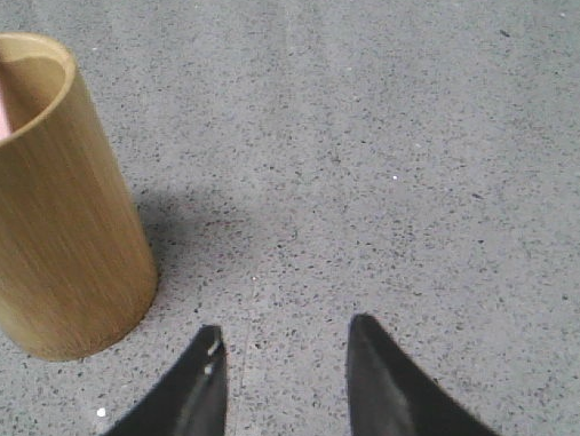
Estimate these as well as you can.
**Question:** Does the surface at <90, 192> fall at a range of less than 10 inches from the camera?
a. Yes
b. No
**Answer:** a

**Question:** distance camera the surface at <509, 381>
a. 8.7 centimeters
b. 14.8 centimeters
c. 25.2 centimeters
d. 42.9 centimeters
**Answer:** c

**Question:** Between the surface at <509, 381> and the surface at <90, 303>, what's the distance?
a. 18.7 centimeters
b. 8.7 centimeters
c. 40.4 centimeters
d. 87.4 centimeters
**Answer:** a

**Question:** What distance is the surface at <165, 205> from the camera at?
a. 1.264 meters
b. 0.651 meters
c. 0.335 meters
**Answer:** c

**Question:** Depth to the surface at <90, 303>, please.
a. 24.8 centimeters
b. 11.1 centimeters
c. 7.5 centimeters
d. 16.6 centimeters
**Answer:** a

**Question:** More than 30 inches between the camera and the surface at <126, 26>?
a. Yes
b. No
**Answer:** b

